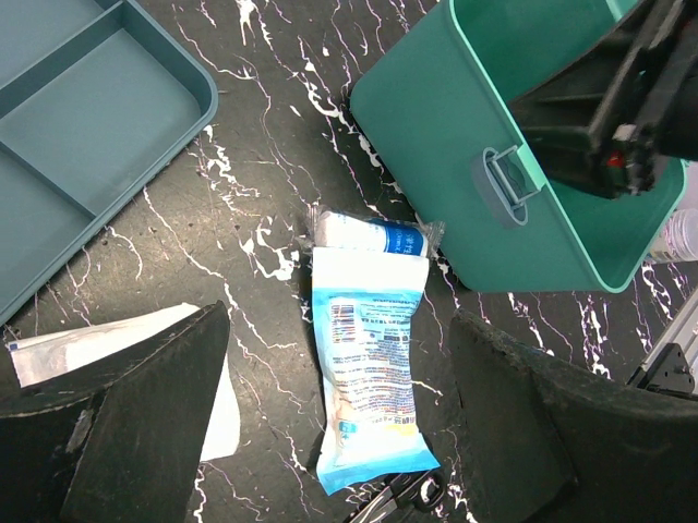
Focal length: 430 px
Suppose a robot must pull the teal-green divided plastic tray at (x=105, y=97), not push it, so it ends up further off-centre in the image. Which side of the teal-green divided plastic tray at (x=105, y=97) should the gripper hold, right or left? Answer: left
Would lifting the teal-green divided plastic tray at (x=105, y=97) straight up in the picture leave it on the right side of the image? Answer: no
